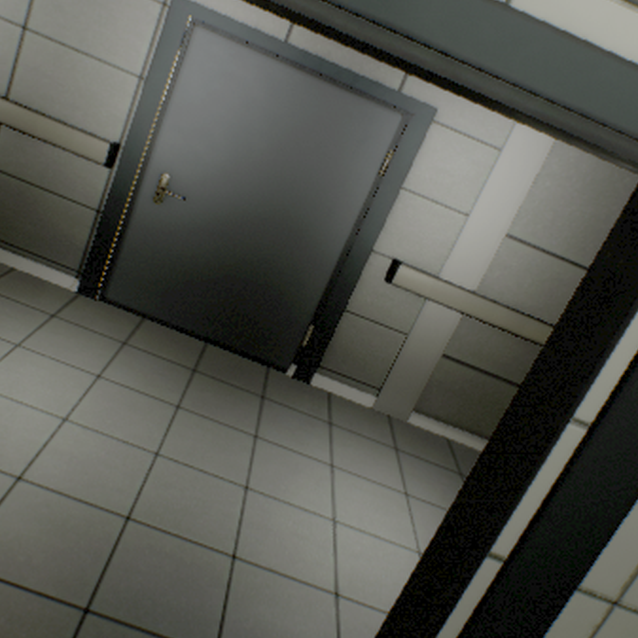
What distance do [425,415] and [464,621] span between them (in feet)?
11.4

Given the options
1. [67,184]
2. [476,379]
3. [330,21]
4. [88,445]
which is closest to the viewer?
[330,21]

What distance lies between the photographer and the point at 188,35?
3.80 m

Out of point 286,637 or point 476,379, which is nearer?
point 286,637

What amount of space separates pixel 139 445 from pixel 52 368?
2.48 ft

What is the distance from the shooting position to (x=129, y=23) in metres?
3.78

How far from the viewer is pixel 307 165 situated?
4.09 metres

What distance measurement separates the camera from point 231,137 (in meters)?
4.02

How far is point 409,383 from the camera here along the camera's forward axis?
15.3ft

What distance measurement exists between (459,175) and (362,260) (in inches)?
34.8

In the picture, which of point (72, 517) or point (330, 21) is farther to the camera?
point (72, 517)

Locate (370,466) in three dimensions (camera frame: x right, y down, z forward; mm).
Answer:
(315, 929, 3970)

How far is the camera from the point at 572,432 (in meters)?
1.19

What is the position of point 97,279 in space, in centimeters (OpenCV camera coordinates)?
(-163, -30, 437)

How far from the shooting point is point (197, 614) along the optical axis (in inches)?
95.9

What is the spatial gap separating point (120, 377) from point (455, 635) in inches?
109

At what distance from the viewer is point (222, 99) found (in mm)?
3938

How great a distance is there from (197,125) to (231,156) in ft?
1.00

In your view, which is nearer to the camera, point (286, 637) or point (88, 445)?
point (286, 637)

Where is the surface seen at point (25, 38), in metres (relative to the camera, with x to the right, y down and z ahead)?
(-1.95, -1.86, 3.81)

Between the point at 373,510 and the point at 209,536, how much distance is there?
1.10 m

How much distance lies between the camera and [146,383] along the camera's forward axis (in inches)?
147

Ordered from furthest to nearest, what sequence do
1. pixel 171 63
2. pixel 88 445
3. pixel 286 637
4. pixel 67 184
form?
1. pixel 67 184
2. pixel 171 63
3. pixel 88 445
4. pixel 286 637
